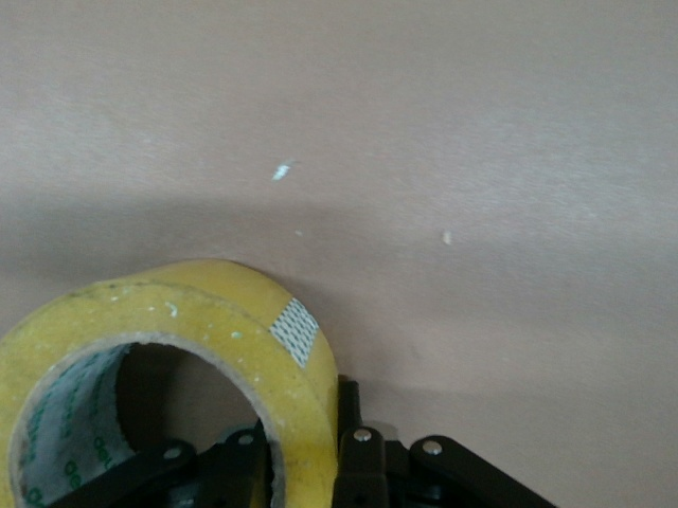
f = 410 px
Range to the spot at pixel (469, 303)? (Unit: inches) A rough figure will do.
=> 6 in
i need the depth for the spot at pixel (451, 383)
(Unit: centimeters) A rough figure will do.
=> 15 cm
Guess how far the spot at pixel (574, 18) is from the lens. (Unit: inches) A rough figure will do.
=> 5 in
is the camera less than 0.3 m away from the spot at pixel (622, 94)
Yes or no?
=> yes
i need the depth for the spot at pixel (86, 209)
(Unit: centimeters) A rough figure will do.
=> 15 cm
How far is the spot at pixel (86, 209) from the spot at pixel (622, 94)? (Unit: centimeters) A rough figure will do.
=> 20 cm
